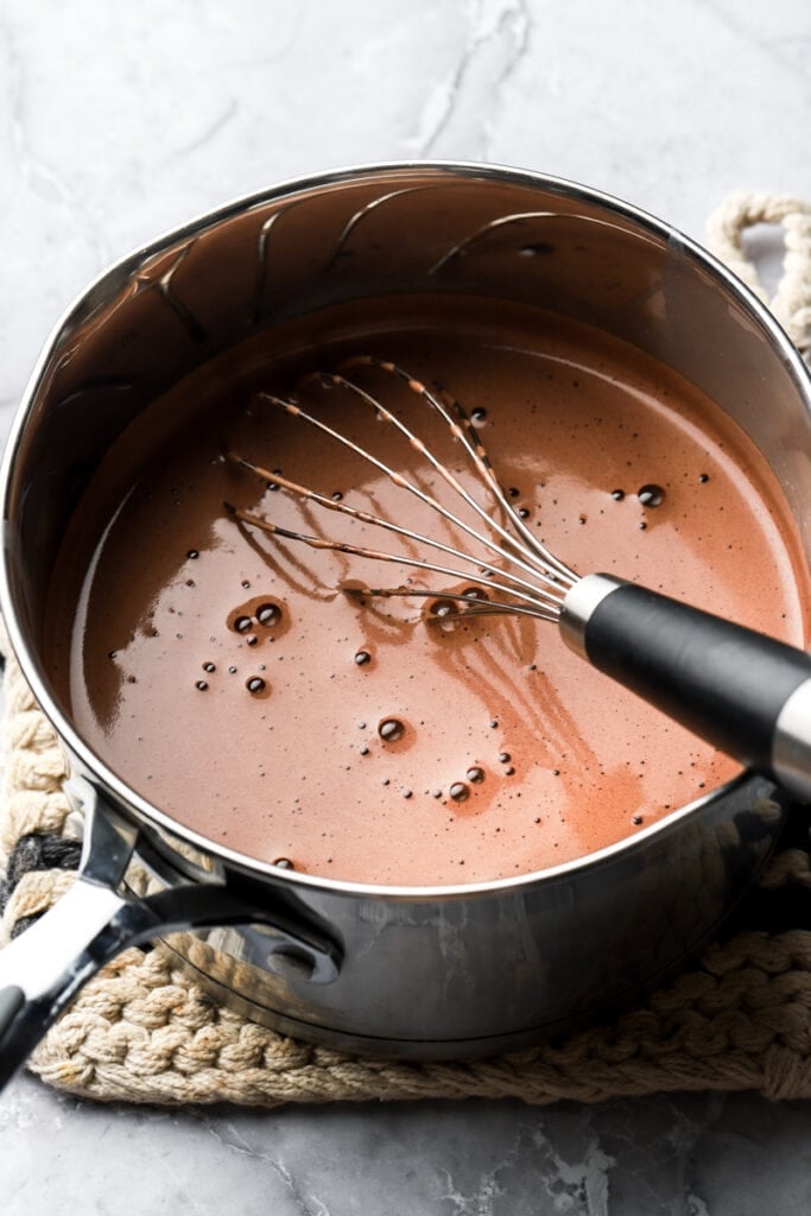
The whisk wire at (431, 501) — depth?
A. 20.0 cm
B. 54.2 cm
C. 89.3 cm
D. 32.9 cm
B
